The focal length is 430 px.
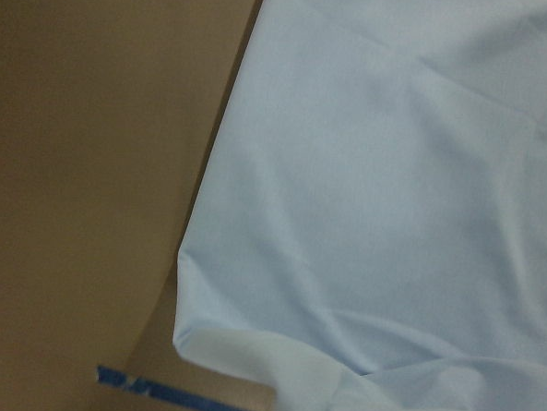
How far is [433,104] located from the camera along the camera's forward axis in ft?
0.991

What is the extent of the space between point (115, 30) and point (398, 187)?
208 millimetres

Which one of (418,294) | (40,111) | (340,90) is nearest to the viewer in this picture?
(40,111)

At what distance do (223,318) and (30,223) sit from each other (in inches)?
5.16

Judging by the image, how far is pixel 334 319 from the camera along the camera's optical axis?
0.298 m

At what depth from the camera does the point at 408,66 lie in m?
0.296

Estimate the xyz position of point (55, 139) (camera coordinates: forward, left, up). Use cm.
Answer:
(25.6, 12.9, 3.9)

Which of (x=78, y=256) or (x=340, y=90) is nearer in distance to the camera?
(x=78, y=256)

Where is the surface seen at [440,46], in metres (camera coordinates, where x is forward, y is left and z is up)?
(0.300, -0.117, 0.111)

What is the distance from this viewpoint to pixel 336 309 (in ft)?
0.977

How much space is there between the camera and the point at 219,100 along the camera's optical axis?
273 millimetres

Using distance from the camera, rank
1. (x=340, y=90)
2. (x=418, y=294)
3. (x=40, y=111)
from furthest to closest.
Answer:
(x=418, y=294)
(x=340, y=90)
(x=40, y=111)

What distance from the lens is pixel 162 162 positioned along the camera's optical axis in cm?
26.9

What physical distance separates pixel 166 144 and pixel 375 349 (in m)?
0.202

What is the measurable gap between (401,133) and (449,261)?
0.102 m

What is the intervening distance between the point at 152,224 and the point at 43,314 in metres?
0.085

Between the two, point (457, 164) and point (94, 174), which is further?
point (457, 164)

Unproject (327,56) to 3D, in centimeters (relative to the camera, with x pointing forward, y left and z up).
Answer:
(28.4, -3.6, 9.8)

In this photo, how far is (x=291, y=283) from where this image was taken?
0.291 meters

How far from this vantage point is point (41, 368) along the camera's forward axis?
264 mm

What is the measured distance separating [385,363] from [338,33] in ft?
0.757

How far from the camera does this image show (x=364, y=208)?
11.71 inches

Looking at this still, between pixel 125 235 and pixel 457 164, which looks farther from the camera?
pixel 457 164
